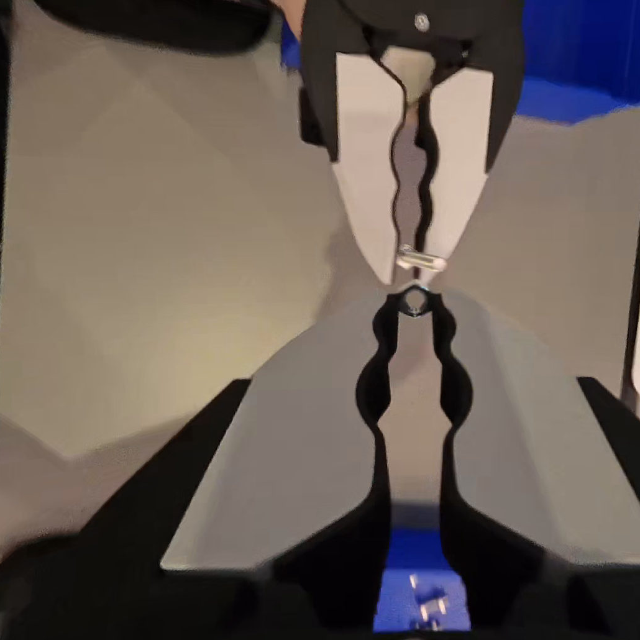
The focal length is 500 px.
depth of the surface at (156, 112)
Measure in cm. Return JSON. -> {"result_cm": 45.4}
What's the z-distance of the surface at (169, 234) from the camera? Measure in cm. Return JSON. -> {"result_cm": 46.1}
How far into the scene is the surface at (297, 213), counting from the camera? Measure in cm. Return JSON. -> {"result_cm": 46.3}
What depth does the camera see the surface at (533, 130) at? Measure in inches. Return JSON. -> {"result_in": 18.2}
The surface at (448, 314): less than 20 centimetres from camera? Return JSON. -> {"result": true}
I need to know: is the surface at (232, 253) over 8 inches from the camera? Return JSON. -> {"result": true}
